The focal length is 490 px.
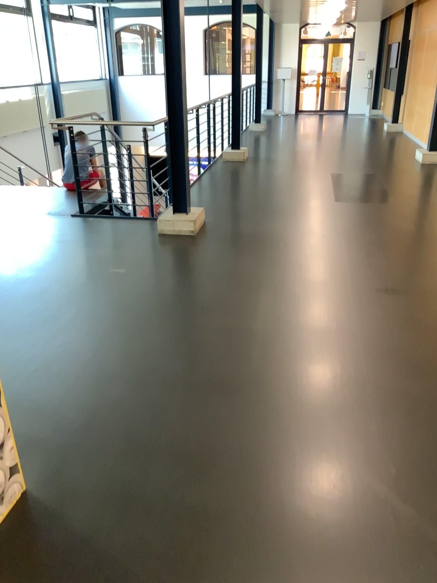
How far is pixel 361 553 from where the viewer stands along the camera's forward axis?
163 cm

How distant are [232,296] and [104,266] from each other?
3.85 ft

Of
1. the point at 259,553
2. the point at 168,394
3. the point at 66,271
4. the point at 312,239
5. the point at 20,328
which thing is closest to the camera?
the point at 259,553

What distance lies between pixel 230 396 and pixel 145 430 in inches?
18.0

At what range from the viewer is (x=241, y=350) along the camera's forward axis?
2793mm

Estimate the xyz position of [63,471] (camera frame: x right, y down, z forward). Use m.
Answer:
(-0.63, 0.76, 1.98)

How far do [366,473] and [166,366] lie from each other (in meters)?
1.17

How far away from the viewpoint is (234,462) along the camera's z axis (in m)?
2.02

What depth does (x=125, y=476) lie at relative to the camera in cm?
196

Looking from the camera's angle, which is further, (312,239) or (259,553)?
(312,239)

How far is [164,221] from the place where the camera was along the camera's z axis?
15.8 feet

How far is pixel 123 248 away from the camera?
437cm

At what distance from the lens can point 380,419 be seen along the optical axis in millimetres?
2244

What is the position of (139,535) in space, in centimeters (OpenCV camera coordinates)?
(-28, 88, 170)

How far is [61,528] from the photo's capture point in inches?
68.1

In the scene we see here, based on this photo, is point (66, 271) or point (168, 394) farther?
point (66, 271)

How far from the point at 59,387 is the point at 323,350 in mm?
1460

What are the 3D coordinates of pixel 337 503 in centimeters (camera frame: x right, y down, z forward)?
(45, 82, 182)

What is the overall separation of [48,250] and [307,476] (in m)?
3.23

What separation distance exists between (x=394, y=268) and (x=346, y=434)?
2064mm

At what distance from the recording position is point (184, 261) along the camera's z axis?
159 inches

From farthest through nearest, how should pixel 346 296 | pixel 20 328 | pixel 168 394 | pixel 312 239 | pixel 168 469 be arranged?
pixel 312 239 → pixel 346 296 → pixel 20 328 → pixel 168 394 → pixel 168 469

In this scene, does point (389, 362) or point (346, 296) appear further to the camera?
point (346, 296)
